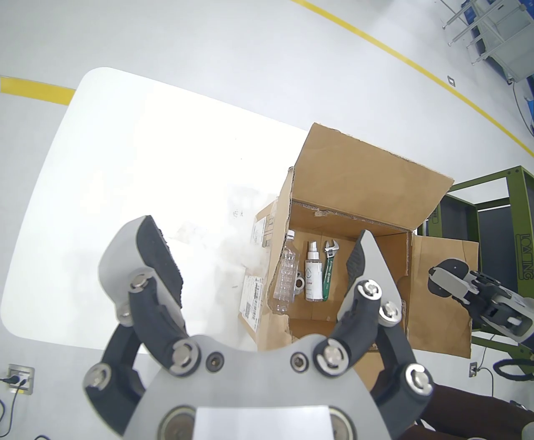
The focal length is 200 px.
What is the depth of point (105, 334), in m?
0.360
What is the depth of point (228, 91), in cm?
118.9
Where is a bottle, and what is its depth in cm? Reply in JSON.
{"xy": [312, 266], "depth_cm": 46.6}
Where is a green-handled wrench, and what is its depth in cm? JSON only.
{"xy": [331, 251], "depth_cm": 51.4}
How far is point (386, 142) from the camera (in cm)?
152.1
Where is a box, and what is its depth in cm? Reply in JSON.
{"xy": [343, 187], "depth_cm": 33.2}
